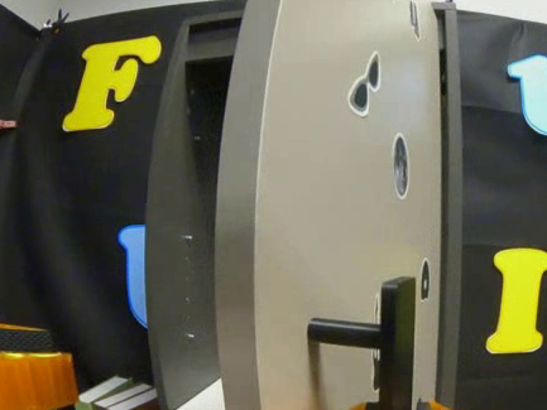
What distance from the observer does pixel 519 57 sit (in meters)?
0.908

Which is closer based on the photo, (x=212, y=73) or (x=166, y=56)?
(x=212, y=73)

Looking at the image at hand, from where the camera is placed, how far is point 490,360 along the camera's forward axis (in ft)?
2.783

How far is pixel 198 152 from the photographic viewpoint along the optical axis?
600 mm

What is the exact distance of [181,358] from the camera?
1.767 feet

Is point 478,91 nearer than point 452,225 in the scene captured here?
No

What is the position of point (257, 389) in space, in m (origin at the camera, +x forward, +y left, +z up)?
(0.116, 0.009, -0.065)

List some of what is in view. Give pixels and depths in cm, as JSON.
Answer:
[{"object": "black door handle", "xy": [393, 351], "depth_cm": 12.0}]

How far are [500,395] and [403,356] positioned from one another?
1.027m

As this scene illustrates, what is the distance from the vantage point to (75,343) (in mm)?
1017

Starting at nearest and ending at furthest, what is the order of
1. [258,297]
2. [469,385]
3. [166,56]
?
[258,297] → [469,385] → [166,56]

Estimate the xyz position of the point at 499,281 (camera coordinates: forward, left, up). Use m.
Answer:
(0.862, -0.547, -0.218)

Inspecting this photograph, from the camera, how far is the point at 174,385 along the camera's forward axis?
1.706ft

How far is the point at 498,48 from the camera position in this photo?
922mm

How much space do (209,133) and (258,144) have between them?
0.513 meters

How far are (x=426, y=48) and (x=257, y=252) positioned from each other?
0.356m

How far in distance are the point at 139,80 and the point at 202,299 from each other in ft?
2.597

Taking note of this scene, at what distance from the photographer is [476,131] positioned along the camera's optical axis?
90.5 centimetres
